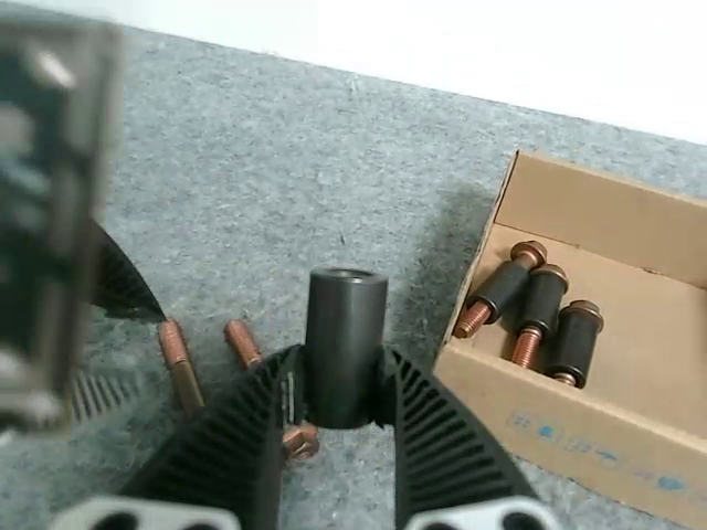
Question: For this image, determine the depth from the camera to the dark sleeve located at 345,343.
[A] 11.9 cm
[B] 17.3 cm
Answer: A

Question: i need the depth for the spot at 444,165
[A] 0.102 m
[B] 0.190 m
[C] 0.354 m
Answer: C

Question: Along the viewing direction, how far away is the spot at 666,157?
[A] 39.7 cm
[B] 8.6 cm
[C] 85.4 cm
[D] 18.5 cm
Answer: A

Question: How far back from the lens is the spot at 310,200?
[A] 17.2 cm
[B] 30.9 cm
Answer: B

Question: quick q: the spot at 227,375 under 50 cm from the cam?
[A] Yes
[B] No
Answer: A

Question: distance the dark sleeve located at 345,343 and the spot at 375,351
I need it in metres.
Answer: 0.009 m

